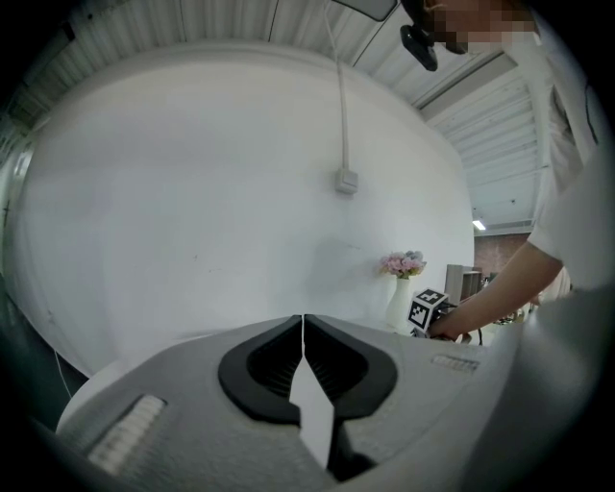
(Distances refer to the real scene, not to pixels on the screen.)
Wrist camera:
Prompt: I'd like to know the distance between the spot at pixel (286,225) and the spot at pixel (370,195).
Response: About 42.1 centimeters.

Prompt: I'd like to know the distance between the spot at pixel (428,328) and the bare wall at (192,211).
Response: About 72.9 centimeters.

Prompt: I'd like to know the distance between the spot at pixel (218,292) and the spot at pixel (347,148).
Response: About 80.1 centimeters.

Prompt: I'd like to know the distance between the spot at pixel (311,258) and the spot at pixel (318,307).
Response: About 19.1 centimeters.

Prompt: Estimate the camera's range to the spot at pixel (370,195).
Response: It's about 62.5 centimeters away.

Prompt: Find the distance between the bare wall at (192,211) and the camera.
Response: 41.3 centimeters from the camera.

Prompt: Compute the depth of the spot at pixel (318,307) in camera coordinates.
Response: About 52.5 centimeters from the camera.

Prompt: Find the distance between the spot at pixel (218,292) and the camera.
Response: It's about 42.9 centimeters away.

